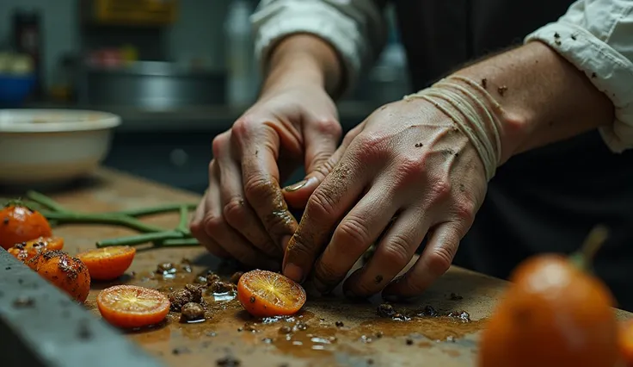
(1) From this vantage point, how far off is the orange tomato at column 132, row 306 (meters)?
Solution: Estimated at 0.597 meters.
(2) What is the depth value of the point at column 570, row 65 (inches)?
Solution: I'd say 27.4 inches.
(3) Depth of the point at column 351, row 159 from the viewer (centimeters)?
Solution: Roughly 64.8 centimeters from the viewpoint.
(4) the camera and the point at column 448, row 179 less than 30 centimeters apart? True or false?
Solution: false
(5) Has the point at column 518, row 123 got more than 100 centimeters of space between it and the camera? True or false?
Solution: false
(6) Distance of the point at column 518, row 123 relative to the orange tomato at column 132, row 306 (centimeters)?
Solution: That's roughly 28.3 centimeters.
